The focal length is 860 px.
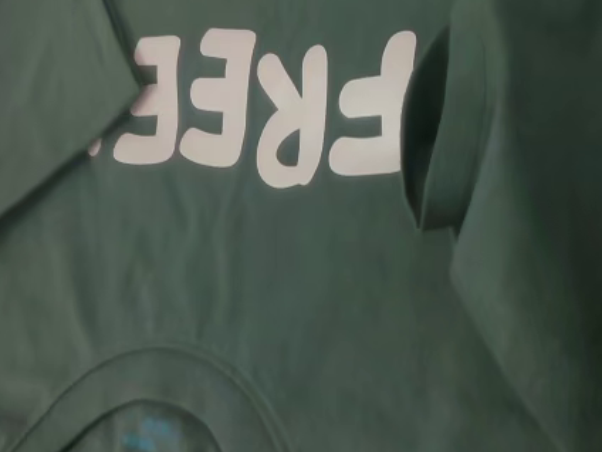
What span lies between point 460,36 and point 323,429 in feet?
0.432

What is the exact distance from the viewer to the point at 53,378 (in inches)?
14.84

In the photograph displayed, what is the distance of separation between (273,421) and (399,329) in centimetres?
5.9

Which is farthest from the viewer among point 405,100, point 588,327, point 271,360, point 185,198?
point 185,198

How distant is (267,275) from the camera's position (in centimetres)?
31.2

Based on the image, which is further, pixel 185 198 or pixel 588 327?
pixel 185 198

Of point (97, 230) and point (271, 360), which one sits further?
point (97, 230)

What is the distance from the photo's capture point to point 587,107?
0.225 m

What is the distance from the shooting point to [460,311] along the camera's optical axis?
257 millimetres

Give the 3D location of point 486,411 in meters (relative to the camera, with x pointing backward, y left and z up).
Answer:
(-0.244, -0.053, -0.053)

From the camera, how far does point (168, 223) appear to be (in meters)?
0.353

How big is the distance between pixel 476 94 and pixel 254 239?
0.115 m

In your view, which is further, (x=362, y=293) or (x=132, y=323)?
(x=132, y=323)

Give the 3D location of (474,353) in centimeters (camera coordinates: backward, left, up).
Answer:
(-25.1, -5.1, -3.8)

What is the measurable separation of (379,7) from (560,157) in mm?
108

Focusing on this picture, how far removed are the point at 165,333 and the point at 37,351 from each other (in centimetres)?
8.1

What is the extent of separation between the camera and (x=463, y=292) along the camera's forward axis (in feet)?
0.760

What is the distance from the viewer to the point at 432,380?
25.8 centimetres

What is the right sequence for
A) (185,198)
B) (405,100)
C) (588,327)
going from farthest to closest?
(185,198)
(405,100)
(588,327)

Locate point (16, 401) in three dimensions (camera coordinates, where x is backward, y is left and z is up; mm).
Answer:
(-390, 126, -78)

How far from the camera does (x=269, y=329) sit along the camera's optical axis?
1.003 ft

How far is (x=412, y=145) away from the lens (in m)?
0.254

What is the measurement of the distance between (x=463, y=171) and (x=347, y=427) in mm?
93
